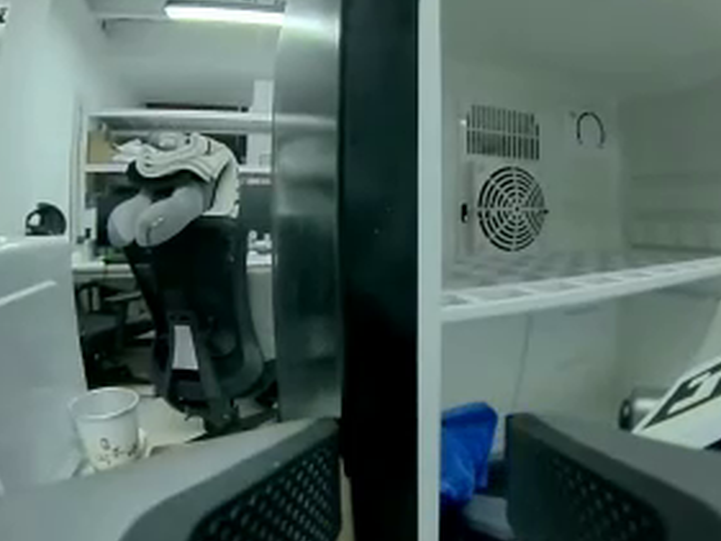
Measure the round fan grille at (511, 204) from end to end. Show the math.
Actual span ≈ 7.8 cm
Opposite edges: (511, 167), (511, 249)
Apparent span = 249 - 167 = 82 px
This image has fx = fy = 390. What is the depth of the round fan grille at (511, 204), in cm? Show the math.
Depth = focal length * actual span / apparent span = 390 * 7.8 / 82 = 37.1 cm
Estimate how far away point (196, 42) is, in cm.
293.4
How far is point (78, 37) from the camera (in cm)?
219.9
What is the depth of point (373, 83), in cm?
9.5
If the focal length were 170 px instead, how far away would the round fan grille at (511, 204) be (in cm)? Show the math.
Depth = focal length * actual span / apparent span = 170 * 7.8 / 82 = 16.2 cm
